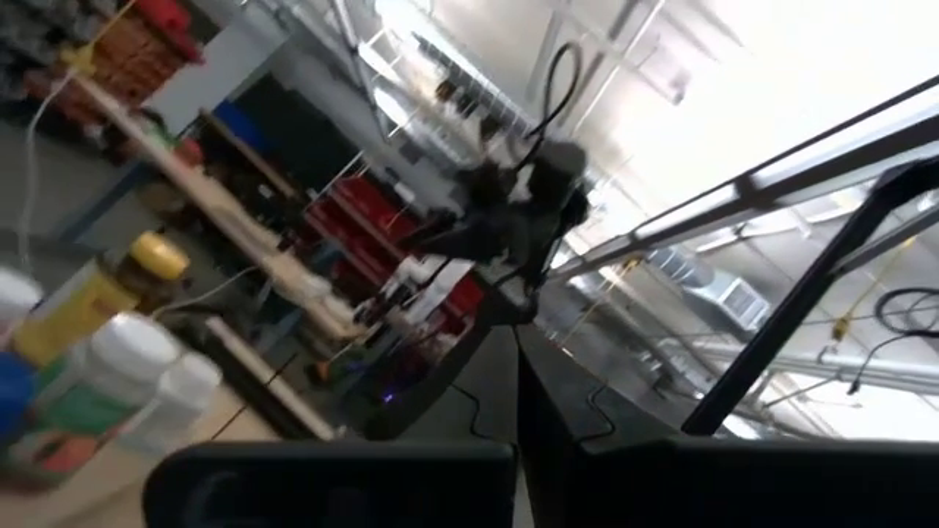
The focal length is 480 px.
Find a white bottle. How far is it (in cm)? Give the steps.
Location: (157, 430)
Edge pixels: (141, 453), (209, 361)
Apparent size = sqrt((209 - 141)**2 + (453 - 361)**2) = 114 px
Real size ~ 9.8 cm
Depth = focal length * real size / apparent size = 480 * 9.8 / 114 = 41.3 cm
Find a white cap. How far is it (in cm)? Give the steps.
Location: (135, 345)
Edge pixels: (104, 325), (166, 367)
Apparent size = sqrt((166 - 104)**2 + (367 - 325)**2) = 75 px
Real size ~ 4.8 cm
Depth = focal length * real size / apparent size = 480 * 4.8 / 75 = 30.7 cm
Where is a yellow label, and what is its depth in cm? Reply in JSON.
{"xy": [66, 321], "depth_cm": 40.5}
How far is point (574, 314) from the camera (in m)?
4.358
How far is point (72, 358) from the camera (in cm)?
31.0
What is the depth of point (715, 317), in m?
3.516
